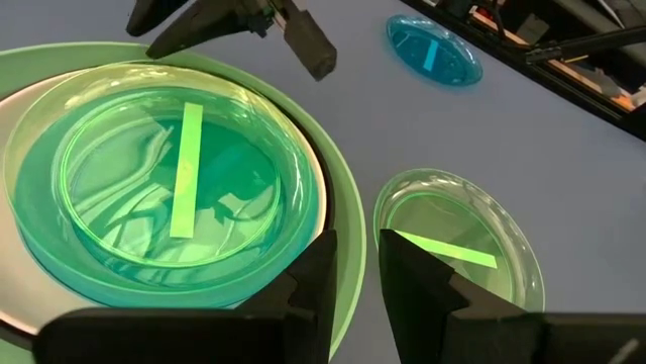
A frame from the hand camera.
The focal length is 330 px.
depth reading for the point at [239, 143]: 238 millimetres
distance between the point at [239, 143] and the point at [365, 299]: 143 millimetres
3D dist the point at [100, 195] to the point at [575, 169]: 515 millimetres
